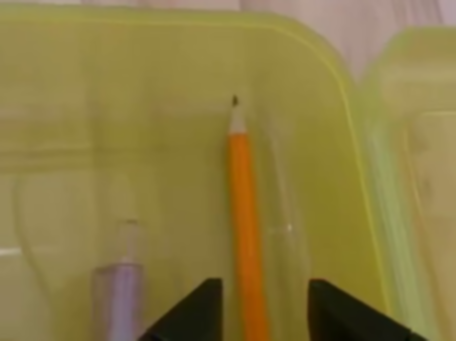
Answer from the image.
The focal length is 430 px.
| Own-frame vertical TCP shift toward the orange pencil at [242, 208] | Up |
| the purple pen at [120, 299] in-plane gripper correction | 1.7 inches left and 0.3 inches down |
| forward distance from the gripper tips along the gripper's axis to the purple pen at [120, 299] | 0.5 inches |
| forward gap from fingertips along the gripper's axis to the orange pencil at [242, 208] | 1.2 inches |
